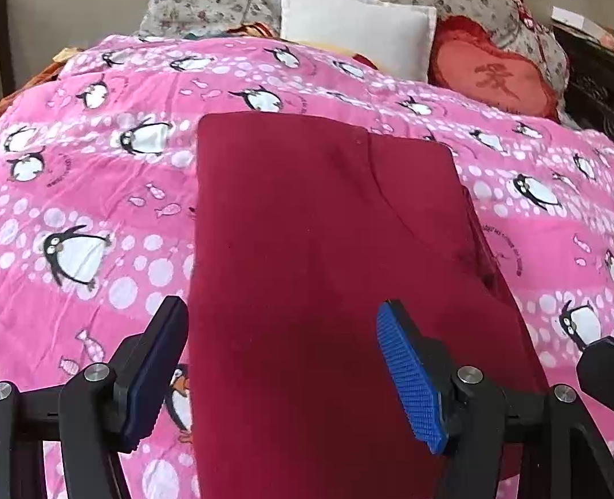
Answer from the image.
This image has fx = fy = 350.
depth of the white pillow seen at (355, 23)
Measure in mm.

705

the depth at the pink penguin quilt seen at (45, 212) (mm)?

213

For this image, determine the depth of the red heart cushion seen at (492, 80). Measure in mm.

742

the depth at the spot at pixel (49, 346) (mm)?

161

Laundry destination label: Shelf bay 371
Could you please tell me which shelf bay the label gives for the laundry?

The label gives shelf bay 371.

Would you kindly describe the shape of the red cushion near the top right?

The red cushion is heart-shaped.

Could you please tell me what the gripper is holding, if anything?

It is holding nothing.

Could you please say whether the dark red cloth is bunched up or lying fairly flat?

The dark red cloth is lying fairly flat.

